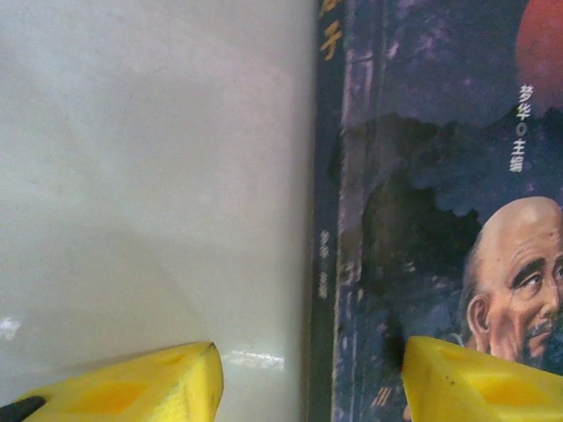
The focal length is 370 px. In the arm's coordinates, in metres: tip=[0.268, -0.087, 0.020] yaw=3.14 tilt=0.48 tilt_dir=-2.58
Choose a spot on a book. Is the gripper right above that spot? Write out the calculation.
Book: pixel (443, 133)
Spot straight below the gripper: (308, 355)
Error right in the picture: about 0.031 m
Error up in the picture: about 0.054 m
Picture right, in the arm's axes = (cos(yaw), sin(yaw)) = (cos(3.14), sin(3.14)) = (-1.000, 0.002)
Picture up, in the arm's axes = (-sin(yaw), cos(yaw)) = (-0.002, -1.000)
Move = error right * picture right + error up * picture up = 0.031 * (-1.000, 0.002) + 0.054 * (-0.002, -1.000) = (-0.031, -0.054) m
Target = tip + move = (0.268, -0.087) + (-0.031, -0.054) = (0.237, -0.141) m
Length of the move = sqrt((-0.031)^2 + (-0.054)^2) = 0.062 m
Lined up (within 0.02 m)? 0.062 >= 0.02, so no
